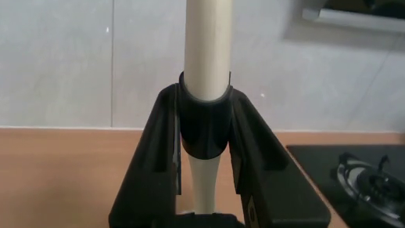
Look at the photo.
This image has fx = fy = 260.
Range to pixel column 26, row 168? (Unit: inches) 19.8 inches
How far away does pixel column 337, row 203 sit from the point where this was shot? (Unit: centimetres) 64.3 centimetres
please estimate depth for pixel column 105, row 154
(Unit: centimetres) 59.7 centimetres
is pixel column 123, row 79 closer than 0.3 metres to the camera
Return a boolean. false
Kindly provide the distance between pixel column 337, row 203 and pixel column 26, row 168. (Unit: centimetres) 71.8 centimetres
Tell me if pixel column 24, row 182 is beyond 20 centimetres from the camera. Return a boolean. true
